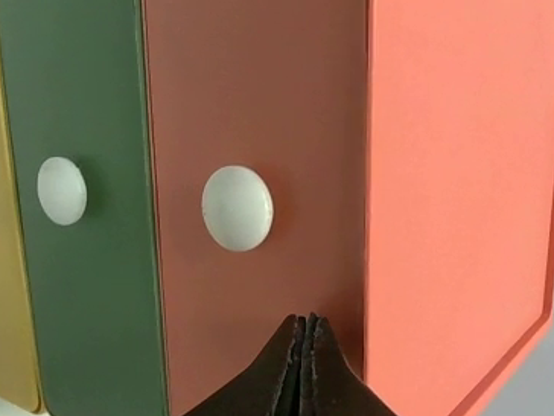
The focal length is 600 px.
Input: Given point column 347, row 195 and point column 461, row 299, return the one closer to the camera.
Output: point column 347, row 195
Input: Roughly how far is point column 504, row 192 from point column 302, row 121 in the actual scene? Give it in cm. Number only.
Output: 11.1
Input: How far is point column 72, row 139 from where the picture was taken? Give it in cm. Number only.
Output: 19.5
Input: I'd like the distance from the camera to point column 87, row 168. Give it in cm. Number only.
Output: 19.3
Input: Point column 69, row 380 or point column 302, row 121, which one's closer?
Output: point column 302, row 121
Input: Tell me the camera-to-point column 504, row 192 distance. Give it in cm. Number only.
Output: 21.6
